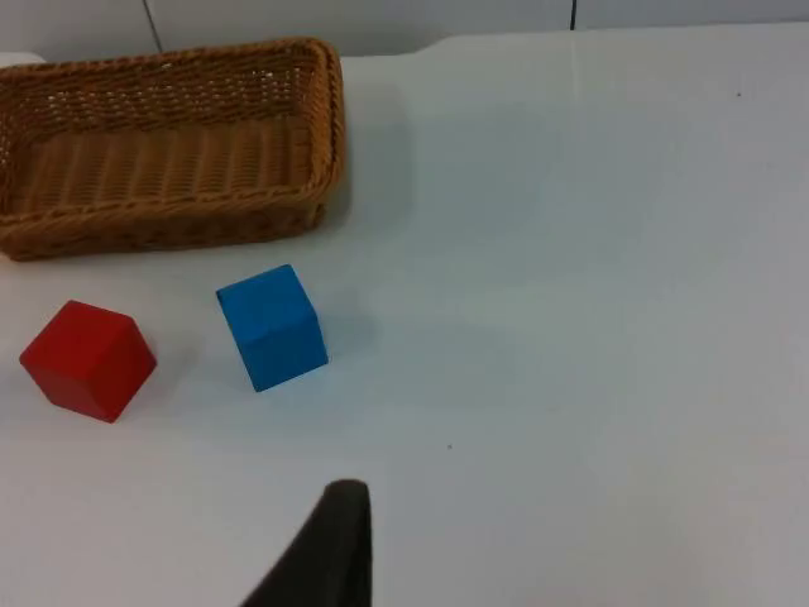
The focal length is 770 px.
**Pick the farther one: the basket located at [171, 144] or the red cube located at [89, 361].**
The basket

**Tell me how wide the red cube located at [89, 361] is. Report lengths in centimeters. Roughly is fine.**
Around 7 centimeters

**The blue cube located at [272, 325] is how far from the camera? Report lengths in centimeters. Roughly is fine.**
Around 46 centimeters

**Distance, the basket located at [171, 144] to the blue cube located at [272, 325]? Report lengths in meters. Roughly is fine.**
Around 0.26 meters

